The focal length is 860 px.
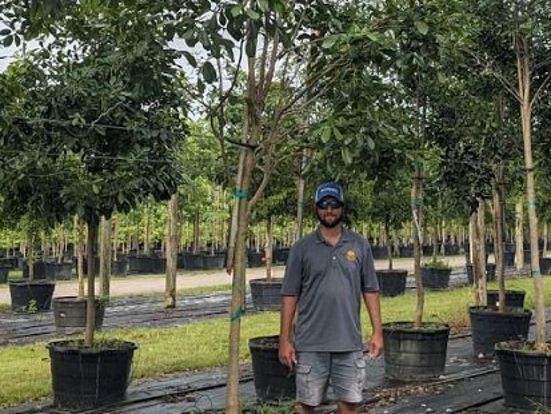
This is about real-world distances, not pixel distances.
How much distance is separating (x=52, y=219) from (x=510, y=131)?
17.6 feet

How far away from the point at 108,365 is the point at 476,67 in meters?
5.01

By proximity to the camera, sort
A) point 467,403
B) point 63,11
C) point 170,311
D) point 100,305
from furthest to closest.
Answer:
point 170,311, point 100,305, point 467,403, point 63,11

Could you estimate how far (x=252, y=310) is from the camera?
20.2 metres

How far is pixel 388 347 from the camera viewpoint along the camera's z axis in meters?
10.4

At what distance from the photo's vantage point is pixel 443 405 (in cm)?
884

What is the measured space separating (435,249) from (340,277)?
34.3 m

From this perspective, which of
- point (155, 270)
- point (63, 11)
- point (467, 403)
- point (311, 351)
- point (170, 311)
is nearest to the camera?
point (63, 11)

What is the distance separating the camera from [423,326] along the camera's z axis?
34.5 ft

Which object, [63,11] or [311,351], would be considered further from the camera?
[311,351]

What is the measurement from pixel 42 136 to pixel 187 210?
75.6 ft

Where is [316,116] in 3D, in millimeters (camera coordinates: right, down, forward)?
(395, -854, 8094)

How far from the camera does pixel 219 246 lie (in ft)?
170

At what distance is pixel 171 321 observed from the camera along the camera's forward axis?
17.7 meters

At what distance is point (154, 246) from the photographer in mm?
47911

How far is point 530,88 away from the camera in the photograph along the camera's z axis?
9191 millimetres

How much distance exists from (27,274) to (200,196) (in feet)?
24.0

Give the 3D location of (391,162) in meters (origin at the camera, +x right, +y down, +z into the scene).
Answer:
(0.94, -0.36, 6.92)

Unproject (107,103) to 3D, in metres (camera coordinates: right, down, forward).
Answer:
(-1.67, -1.05, 8.72)

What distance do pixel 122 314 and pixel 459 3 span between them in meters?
14.3

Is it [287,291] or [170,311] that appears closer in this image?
[287,291]

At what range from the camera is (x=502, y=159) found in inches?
405

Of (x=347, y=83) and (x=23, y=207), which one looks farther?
(x=23, y=207)
